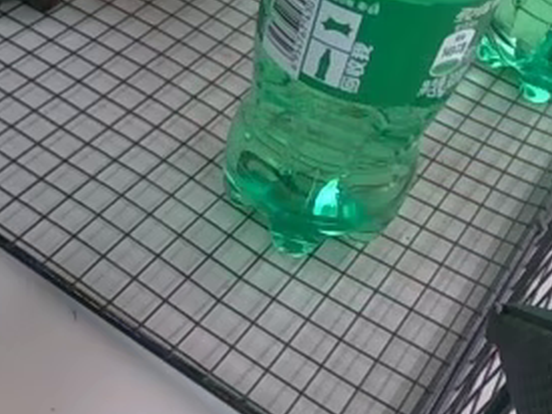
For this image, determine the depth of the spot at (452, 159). 33.2 centimetres
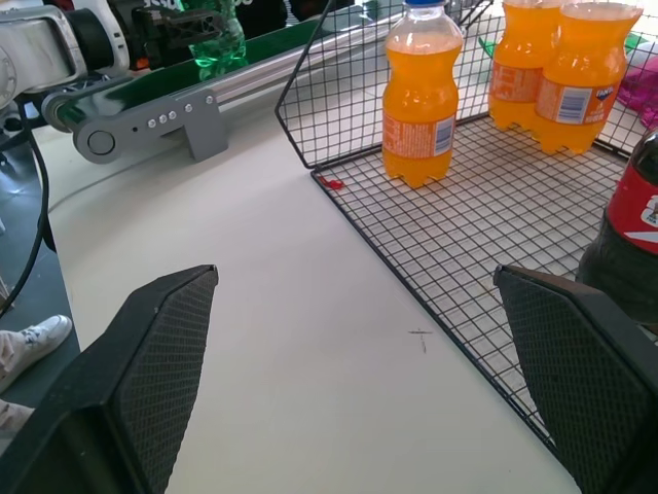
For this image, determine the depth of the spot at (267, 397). 23.2 centimetres
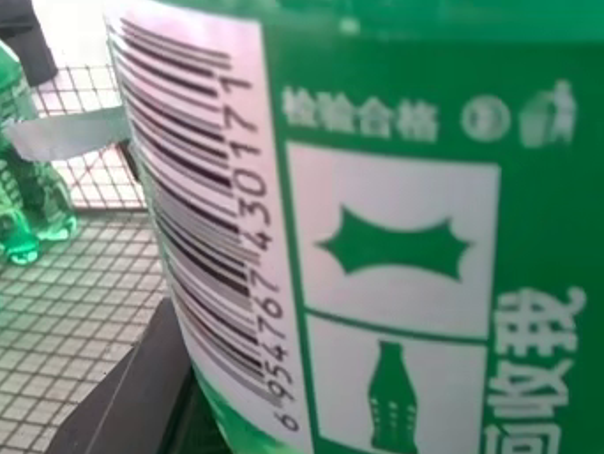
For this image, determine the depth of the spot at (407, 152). 4.4 centimetres
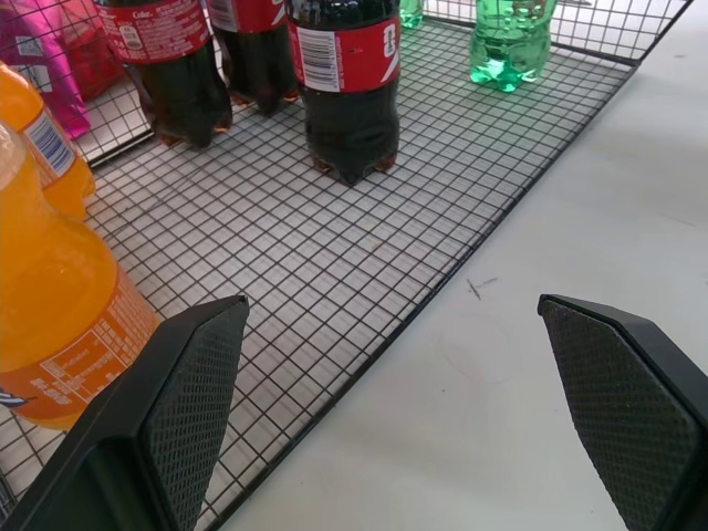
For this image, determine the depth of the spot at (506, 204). 26.4 centimetres
